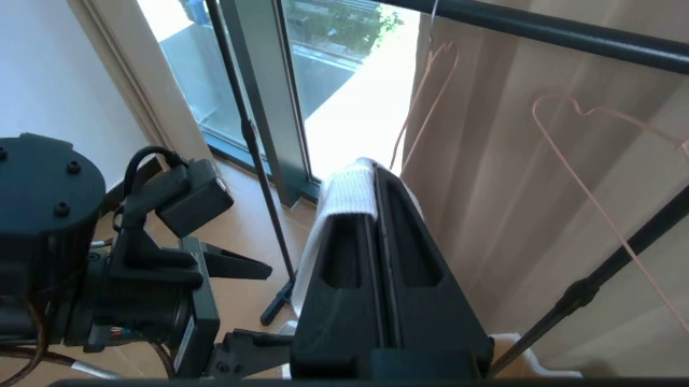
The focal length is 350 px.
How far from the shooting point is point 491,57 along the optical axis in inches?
23.08

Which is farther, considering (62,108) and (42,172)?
(62,108)

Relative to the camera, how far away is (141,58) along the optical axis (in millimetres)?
1332

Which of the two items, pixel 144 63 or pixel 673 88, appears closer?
pixel 673 88

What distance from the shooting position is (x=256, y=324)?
4.553 ft

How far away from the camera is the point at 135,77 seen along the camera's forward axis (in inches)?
53.74

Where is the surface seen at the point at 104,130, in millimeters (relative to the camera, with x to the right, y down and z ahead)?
(-1147, -304, 1658)

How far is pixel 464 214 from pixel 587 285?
1.249 ft

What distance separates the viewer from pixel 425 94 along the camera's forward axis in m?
0.733

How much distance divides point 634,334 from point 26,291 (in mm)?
1183

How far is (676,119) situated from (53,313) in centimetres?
73.4

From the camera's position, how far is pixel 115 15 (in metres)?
1.214

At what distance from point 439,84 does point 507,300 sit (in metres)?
0.774

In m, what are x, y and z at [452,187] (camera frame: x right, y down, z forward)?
(0.275, -0.015, 0.870)

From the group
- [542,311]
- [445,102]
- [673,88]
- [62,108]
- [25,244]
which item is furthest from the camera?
[62,108]

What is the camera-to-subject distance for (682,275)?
2.205 feet

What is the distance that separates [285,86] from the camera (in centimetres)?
134.2

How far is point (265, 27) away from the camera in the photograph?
113.7 centimetres

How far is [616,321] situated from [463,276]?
0.407m

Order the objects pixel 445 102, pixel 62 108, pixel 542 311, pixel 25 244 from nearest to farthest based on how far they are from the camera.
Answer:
pixel 25 244 → pixel 445 102 → pixel 542 311 → pixel 62 108

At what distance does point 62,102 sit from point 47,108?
0.192ft

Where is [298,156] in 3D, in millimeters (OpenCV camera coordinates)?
(-204, -173, 1627)

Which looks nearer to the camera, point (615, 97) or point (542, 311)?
point (615, 97)
